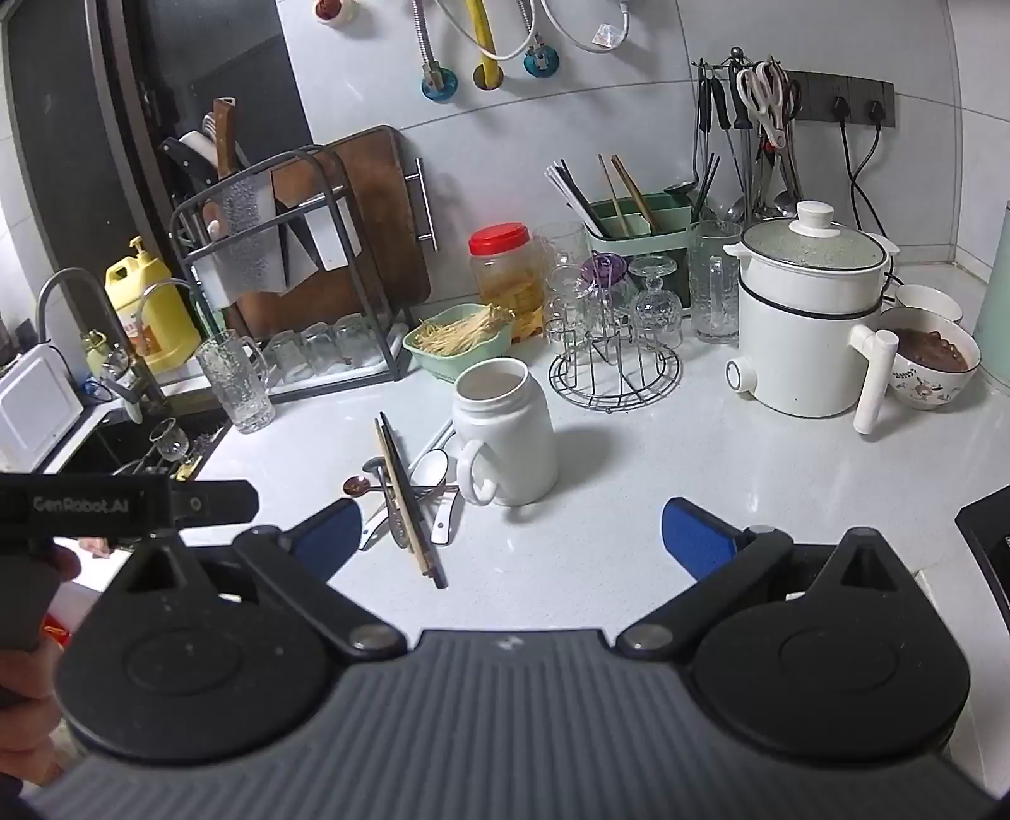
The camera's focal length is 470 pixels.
How about the white jar at (506,462), does it exceed 10 centimetres across?
No.
For the white jar at (506,462) and the red-lidded jar at (506,260), which is farther from the camera?
red-lidded jar
Please tell me how long the white jar at (506,462) is. [cm] Leave out the unit.
14.0
Looking at this photo, what's the depth of the green basket at (443,366)? [cm] Leave out the unit.
61.2
